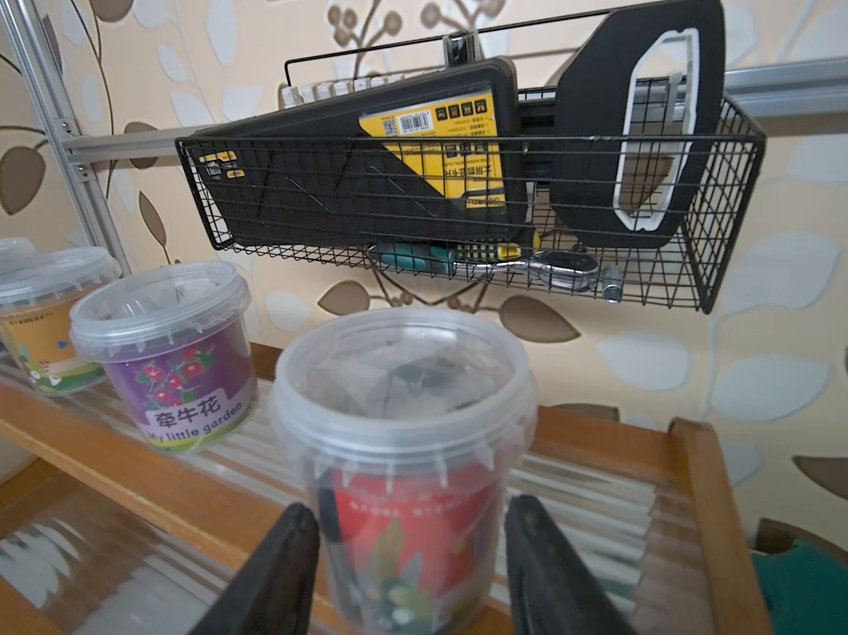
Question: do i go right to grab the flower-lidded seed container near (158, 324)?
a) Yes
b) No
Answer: b) No

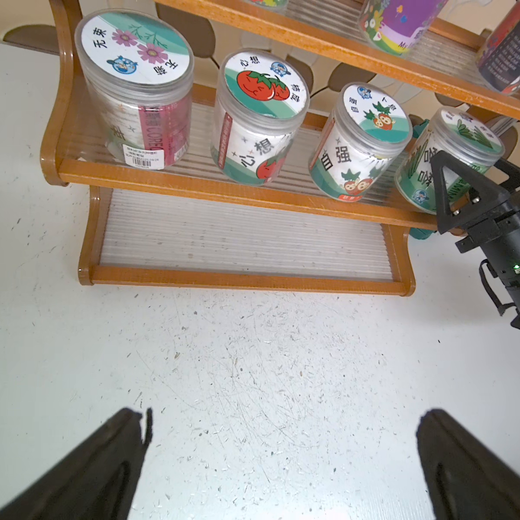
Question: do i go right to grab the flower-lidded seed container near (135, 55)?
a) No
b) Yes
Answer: a) No

